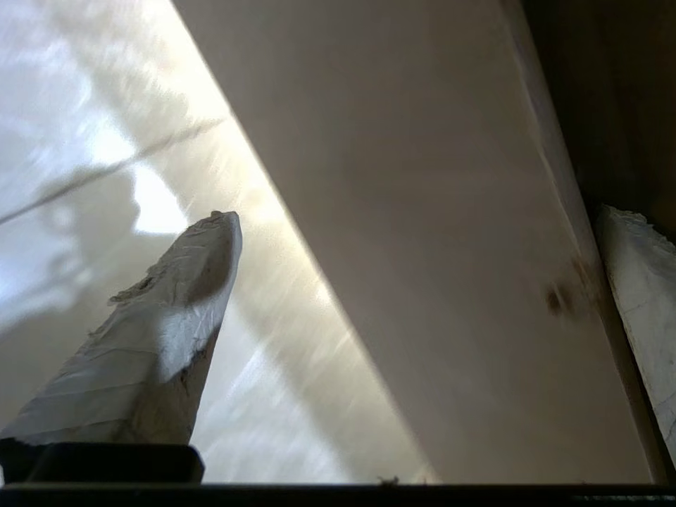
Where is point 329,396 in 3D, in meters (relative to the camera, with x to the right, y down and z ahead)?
(-0.010, 0.180, 0.572)

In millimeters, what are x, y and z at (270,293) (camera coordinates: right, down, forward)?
(-76, 46, 527)

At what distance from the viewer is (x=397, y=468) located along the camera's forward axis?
621mm

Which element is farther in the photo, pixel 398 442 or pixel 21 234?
pixel 398 442

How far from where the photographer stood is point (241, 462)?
1.821 feet

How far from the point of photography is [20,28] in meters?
0.421

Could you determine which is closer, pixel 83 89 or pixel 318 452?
pixel 83 89

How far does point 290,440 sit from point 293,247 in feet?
0.795

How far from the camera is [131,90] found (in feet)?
1.482

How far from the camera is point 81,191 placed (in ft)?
1.501

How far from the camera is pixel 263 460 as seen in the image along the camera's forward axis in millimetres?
562

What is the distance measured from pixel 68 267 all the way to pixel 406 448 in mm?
470

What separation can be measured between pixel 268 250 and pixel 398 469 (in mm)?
360

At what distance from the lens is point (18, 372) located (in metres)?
0.473

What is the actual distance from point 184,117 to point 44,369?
0.289 metres

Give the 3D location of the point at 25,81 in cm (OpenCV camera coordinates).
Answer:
(-27.8, -15.4, 43.0)

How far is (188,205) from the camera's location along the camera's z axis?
1.594 ft

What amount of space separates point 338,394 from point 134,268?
28.0 cm

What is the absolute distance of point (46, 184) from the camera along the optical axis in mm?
449

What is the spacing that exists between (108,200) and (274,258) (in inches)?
6.84
